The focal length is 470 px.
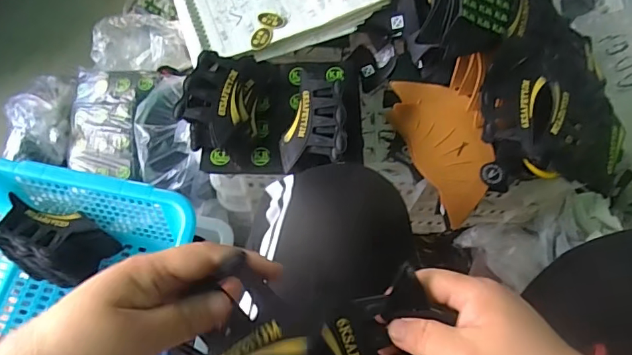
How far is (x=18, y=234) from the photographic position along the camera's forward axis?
55.1cm

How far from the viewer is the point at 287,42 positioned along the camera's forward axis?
0.60 meters

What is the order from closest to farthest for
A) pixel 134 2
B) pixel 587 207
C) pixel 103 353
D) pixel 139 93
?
pixel 103 353
pixel 587 207
pixel 139 93
pixel 134 2

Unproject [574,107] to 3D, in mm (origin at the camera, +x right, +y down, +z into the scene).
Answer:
(309, -84, 561)

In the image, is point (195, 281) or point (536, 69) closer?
point (195, 281)

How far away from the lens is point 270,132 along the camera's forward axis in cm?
56.5

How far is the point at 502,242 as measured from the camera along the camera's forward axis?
0.74 m

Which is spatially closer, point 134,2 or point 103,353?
point 103,353

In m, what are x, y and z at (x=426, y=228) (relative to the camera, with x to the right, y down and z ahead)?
(0.189, 0.088, 0.798)

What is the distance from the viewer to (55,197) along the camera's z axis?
0.58 meters

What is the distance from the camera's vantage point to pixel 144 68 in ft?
2.65

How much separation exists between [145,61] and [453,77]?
52.0cm

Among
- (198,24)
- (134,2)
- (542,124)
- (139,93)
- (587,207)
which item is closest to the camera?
(542,124)

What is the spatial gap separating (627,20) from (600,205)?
0.909 ft

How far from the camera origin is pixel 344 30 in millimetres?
605

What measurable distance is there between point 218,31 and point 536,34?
39.0 centimetres

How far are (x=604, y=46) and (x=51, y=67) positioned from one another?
0.99 meters

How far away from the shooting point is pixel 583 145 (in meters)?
0.55

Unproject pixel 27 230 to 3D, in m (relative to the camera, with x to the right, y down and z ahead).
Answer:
(-0.344, 0.064, 0.558)

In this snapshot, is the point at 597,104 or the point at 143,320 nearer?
the point at 143,320

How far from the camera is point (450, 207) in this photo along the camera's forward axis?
565 millimetres

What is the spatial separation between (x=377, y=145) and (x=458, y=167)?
103mm

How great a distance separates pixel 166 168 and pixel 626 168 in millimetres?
693
